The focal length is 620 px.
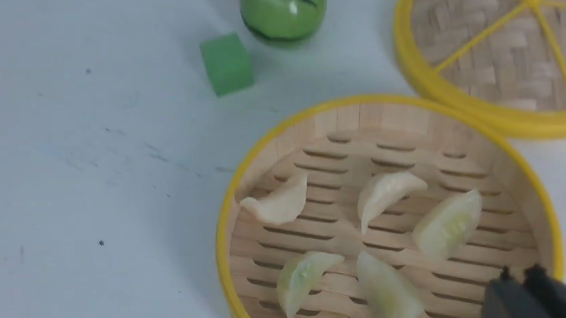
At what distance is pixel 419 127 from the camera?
0.47 m

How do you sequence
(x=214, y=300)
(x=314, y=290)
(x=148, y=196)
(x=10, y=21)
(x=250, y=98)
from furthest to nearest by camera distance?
(x=10, y=21), (x=250, y=98), (x=148, y=196), (x=214, y=300), (x=314, y=290)

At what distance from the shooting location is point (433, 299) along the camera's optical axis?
1.363 ft

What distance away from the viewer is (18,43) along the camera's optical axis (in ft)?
2.06

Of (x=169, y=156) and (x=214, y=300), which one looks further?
(x=169, y=156)

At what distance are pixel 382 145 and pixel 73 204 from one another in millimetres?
258

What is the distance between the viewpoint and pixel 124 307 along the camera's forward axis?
0.46 meters

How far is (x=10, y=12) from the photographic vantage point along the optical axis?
2.143 feet

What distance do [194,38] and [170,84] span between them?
0.06 meters

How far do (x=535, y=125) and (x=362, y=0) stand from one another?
0.698ft

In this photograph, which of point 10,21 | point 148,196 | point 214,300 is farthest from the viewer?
point 10,21

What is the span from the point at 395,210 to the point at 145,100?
0.839 feet

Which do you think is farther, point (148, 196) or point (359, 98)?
point (148, 196)

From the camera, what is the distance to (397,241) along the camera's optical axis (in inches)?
17.38

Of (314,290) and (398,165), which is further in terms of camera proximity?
(398,165)

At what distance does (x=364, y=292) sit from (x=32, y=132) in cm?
33.5

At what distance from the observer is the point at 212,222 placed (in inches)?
19.53

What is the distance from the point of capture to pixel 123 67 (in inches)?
23.52

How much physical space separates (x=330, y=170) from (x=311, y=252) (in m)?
0.07

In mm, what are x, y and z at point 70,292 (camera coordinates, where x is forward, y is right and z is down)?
(473, -162, 102)

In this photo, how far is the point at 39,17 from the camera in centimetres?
64.6

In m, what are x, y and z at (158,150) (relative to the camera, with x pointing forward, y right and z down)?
(0.540, -0.108, -0.008)

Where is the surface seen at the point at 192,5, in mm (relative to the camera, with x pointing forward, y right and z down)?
(637, -92, -156)
